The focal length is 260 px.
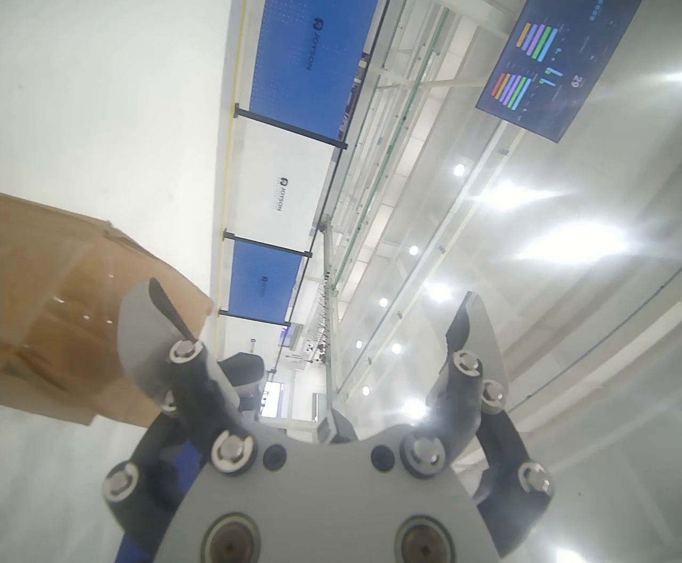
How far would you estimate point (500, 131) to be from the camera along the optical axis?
396.6 centimetres

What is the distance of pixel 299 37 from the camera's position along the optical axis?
2.221 meters

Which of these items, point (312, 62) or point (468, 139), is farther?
point (468, 139)

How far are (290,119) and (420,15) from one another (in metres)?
4.397

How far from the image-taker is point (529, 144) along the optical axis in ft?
13.098

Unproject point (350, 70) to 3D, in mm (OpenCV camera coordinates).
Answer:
(183, -2020, 2359)

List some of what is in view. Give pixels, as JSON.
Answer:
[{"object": "carton", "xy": [64, 313]}]

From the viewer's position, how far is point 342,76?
2390mm

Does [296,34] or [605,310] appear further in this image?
[605,310]

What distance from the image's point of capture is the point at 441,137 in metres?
5.525

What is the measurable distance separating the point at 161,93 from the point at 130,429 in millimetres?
447

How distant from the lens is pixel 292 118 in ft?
8.551

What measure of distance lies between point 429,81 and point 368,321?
19.514 ft

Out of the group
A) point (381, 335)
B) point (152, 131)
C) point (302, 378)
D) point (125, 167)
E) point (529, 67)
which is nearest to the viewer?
point (125, 167)

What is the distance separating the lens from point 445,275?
557.7 cm

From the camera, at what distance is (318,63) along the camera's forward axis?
2.331m

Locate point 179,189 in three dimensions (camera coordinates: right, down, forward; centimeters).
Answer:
(-22.0, -13.4, 36.3)

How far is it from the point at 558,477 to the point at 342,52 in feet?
29.772
